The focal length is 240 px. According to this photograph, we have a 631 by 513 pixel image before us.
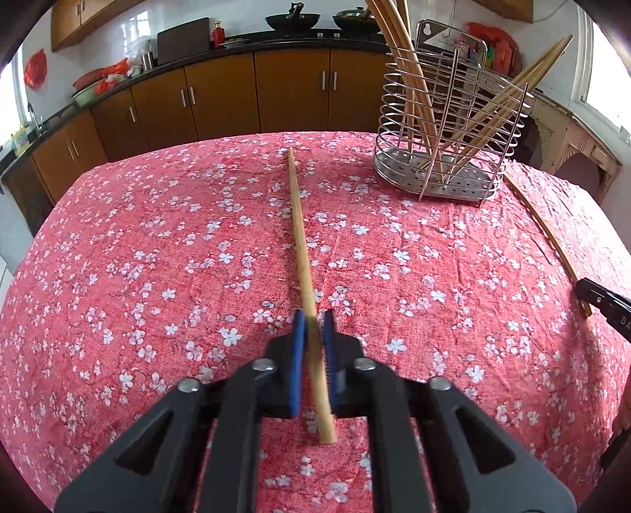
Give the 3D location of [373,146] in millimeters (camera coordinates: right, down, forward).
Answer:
(70, -133, 267)

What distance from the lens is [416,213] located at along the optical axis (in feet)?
0.621

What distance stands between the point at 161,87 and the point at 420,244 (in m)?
1.459

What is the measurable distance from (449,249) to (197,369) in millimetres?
185

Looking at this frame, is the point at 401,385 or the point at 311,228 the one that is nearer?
the point at 401,385

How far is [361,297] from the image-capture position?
140 millimetres

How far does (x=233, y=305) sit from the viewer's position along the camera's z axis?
135mm

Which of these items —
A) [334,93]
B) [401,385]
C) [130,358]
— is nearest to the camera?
[401,385]

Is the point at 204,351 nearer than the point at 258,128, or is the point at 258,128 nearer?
the point at 204,351

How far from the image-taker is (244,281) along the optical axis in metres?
0.145

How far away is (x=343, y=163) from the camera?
236mm

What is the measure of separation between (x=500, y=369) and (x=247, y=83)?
1359mm

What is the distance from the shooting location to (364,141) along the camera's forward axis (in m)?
0.274

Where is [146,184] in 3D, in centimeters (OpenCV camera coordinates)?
(-19.4, -8.2, 22.2)

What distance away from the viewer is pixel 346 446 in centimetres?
8.7

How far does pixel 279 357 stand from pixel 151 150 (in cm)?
163.1

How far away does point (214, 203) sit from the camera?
19.4 cm
